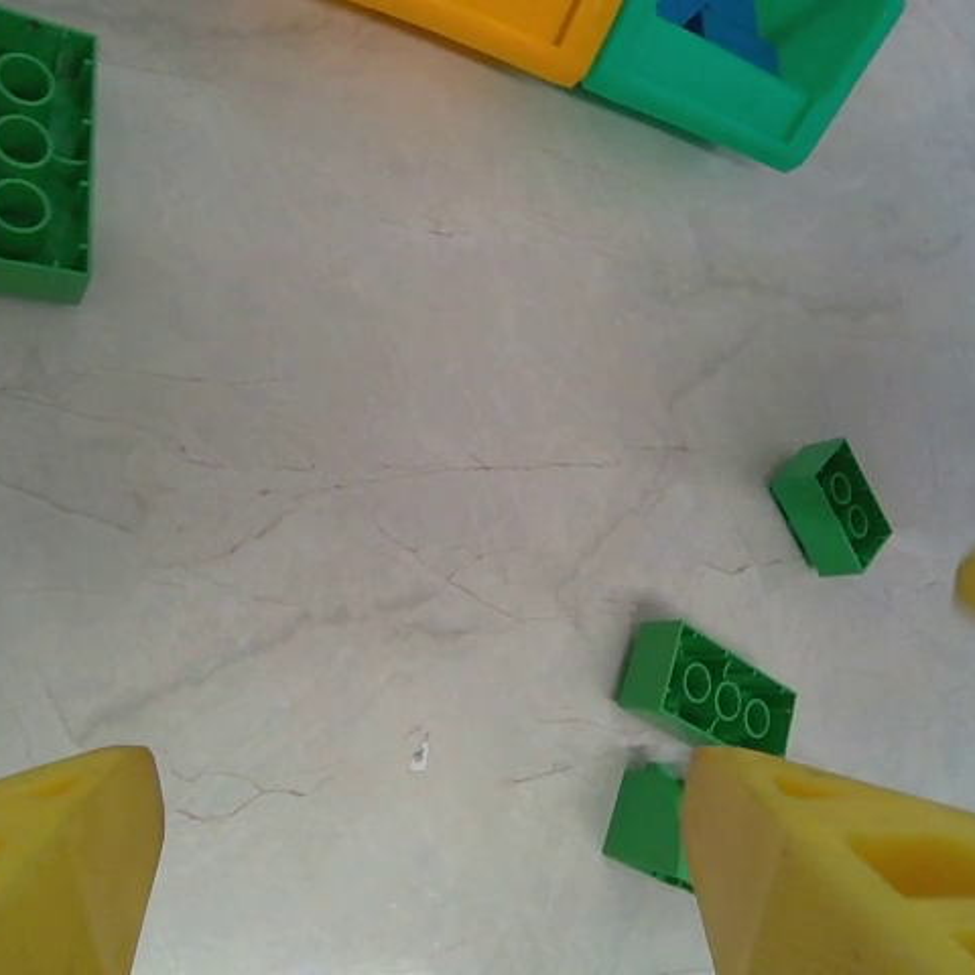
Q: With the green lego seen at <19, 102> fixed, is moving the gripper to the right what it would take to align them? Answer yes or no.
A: No.
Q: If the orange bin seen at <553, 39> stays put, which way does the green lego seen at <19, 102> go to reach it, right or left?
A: Right.
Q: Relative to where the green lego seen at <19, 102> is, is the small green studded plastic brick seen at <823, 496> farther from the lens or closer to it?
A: Farther.
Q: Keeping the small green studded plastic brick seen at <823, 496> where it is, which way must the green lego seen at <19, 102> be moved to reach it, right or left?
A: Right.
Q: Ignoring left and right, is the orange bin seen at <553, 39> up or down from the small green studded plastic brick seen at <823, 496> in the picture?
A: Up.
